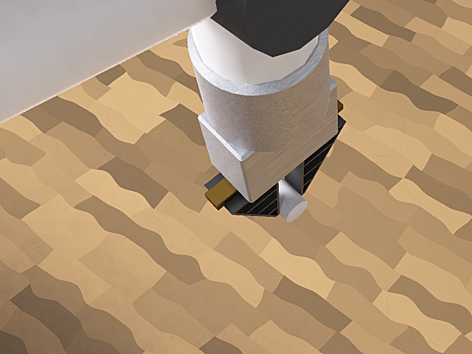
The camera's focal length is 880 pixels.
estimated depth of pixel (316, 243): 1768 mm
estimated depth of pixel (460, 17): 2118 mm
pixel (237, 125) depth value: 401 mm
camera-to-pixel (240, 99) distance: 378 mm
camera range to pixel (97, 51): 269 mm
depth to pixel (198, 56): 381 mm
